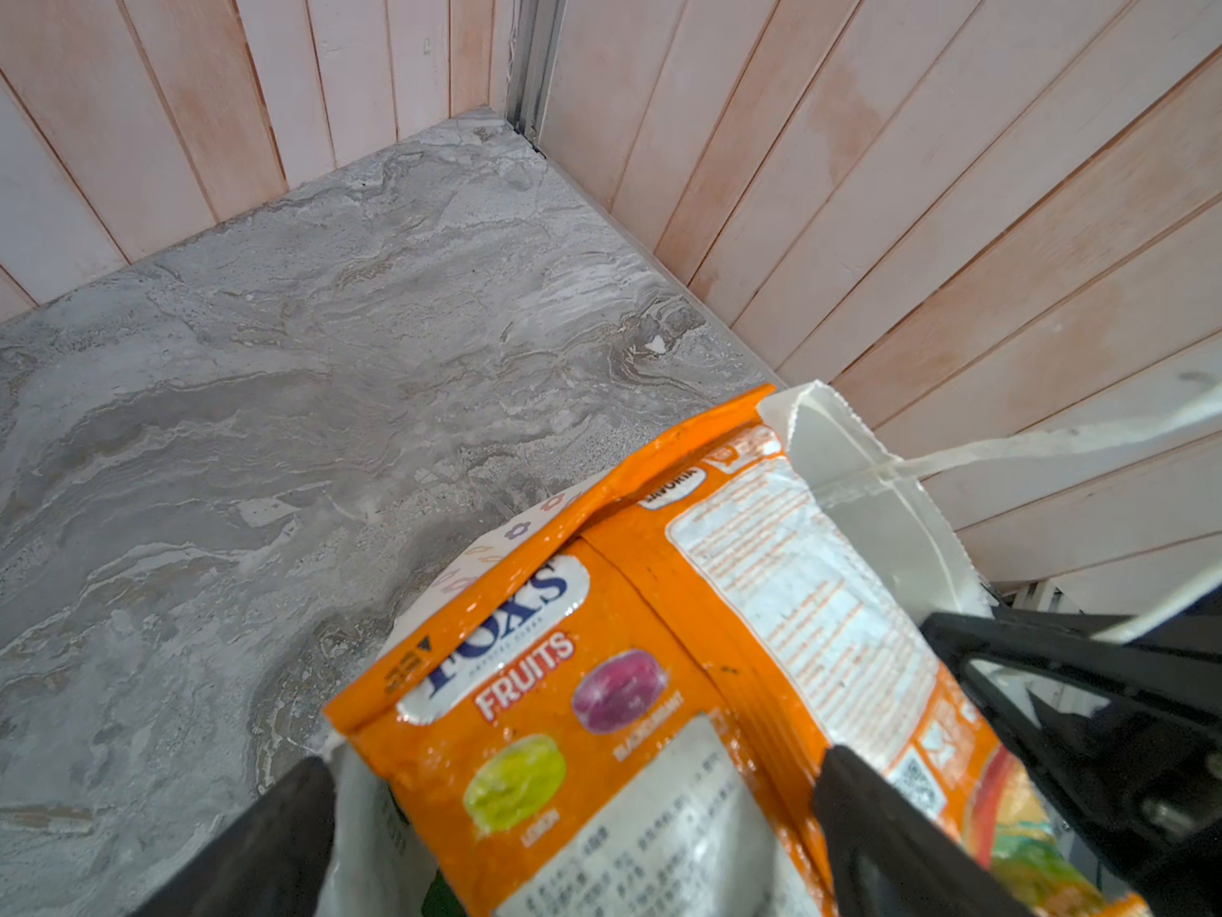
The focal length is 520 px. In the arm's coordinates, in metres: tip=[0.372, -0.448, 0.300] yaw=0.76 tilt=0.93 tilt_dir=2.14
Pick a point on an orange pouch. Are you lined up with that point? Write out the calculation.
Orange pouch: pixel (602, 721)
Going straight down, the gripper lands at: (577, 773)
Error right in the image ≈ 0.005 m
Error up in the image ≈ 0.008 m
Image right, in the arm's axes = (cos(yaw), sin(yaw)) = (cos(0.76), sin(0.76)) = (0.725, 0.689)
Image up, in the arm's axes = (-sin(yaw), cos(yaw)) = (-0.689, 0.725)
Move = error right * image right + error up * image up = 0.005 * (0.725, 0.689) + 0.008 * (-0.689, 0.725) = (-0.002, 0.009) m
Goal = tip + move = (0.372, -0.448) + (-0.002, 0.009) = (0.370, -0.439) m
Length of the move = sqrt((-0.002)^2 + 0.009^2) = 0.009 m
Lined up (within 0.02 m)? 0.009 < 0.02, so yes
